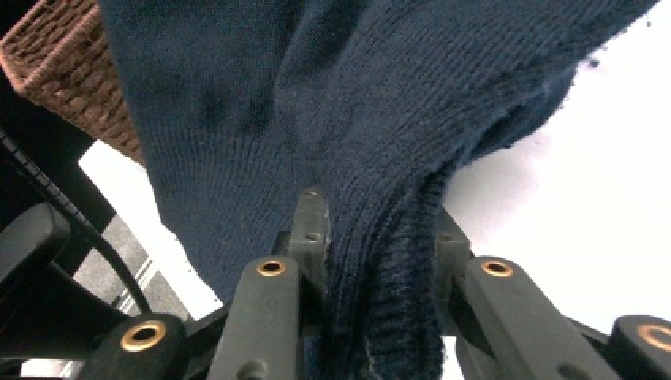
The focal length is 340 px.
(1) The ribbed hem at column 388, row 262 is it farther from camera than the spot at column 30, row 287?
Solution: no
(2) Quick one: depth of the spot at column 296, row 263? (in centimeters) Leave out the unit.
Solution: 7.3
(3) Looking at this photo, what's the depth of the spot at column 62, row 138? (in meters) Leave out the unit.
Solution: 1.109
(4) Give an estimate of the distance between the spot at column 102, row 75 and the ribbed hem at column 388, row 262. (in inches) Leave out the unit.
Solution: 12.1
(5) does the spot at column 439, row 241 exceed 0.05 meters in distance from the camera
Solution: yes
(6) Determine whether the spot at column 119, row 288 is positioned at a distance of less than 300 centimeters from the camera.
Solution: yes
